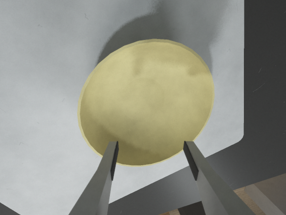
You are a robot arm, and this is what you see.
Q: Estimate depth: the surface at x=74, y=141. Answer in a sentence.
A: It's roughly 23.8 cm from the lens.
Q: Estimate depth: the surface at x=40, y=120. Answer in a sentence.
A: It's roughly 20.8 cm from the lens.
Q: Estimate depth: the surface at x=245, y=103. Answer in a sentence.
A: It's roughly 30.2 cm from the lens.
